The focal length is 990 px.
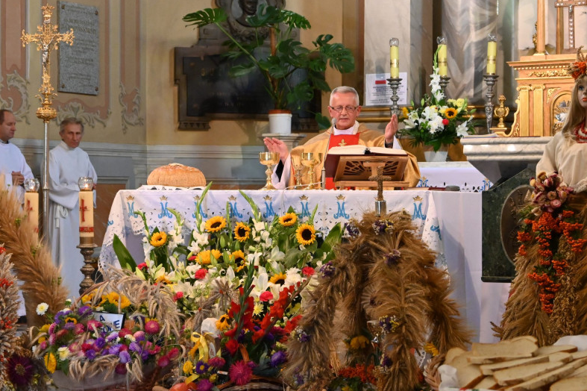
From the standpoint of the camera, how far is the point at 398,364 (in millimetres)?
4289

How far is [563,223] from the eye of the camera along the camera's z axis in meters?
5.07

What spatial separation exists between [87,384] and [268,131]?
6749 millimetres

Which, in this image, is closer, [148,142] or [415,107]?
[415,107]

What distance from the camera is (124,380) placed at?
17.0 ft

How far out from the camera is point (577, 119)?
5.40m

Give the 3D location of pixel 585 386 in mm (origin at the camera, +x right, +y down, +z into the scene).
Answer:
(793, 517, 2682)

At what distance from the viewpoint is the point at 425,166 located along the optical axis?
848 centimetres

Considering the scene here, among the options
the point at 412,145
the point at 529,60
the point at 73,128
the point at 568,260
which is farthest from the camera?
the point at 73,128

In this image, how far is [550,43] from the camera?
900 cm

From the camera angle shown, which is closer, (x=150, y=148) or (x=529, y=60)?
(x=529, y=60)

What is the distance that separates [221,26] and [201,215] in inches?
206

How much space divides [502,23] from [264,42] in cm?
302

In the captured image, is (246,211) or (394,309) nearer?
(394,309)

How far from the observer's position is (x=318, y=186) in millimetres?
7280

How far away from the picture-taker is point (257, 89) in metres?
11.9

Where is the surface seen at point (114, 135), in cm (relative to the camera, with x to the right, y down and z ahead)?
(-210, -71, 1166)

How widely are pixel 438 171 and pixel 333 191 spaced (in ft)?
6.13

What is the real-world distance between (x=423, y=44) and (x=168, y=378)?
19.3ft

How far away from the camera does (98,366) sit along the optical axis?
5.10 m

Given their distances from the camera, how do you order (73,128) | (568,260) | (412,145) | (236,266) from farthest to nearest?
1. (73,128)
2. (412,145)
3. (236,266)
4. (568,260)

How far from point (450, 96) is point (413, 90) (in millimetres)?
481

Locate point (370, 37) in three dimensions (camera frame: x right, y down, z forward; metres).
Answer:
(0.81, -1.67, 10.47)
